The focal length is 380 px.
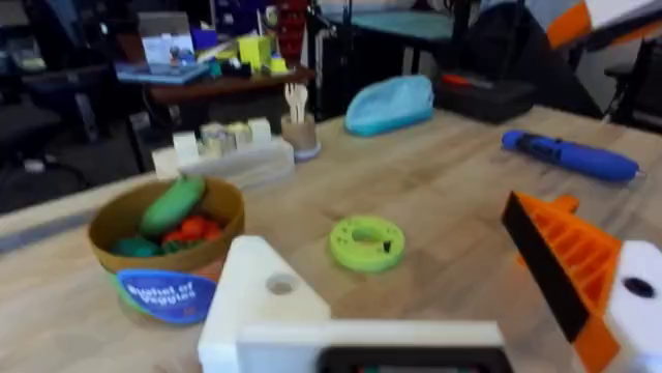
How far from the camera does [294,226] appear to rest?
0.498m

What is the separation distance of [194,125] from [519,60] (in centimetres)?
140.4

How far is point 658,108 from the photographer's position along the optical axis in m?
1.474

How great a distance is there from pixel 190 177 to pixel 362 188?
26.9 centimetres

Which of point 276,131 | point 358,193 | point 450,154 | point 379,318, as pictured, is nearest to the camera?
point 379,318

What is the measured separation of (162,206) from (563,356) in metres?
0.405

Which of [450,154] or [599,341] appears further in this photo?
[450,154]

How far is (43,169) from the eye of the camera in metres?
2.434

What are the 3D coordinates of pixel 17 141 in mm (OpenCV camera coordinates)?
(-1597, -250, 1931)

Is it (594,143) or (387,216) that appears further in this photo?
(594,143)

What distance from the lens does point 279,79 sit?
5.230 ft

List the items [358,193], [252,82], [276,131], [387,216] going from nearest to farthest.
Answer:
[387,216] → [358,193] → [252,82] → [276,131]

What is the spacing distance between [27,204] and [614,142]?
8.665 feet

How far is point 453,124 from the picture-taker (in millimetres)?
814

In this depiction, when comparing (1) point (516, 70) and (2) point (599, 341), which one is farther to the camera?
(1) point (516, 70)

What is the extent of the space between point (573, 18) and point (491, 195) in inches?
11.41

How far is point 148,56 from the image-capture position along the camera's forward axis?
1.674 meters

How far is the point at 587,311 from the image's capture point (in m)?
0.111

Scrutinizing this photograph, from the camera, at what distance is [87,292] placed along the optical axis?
397 millimetres

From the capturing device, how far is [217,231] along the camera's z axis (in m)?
0.402

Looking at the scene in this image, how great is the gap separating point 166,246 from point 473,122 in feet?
2.280

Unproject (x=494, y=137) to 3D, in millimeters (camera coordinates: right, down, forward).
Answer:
(336, -106, 758)

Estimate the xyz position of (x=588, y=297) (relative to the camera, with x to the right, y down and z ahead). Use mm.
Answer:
(79, 33, 114)
